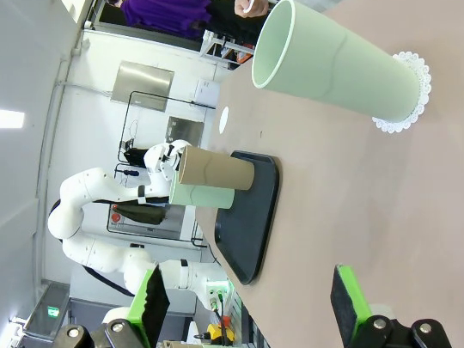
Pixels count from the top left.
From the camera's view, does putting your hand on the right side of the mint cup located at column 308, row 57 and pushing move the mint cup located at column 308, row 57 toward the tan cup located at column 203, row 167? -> yes
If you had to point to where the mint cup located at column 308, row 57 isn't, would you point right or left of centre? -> left
